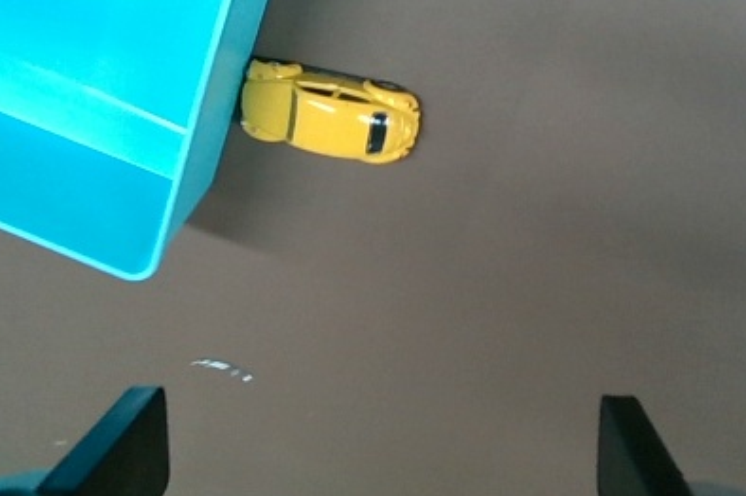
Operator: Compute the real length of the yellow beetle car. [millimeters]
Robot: 107
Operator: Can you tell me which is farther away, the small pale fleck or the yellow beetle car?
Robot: small pale fleck
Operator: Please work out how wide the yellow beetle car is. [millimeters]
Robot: 48
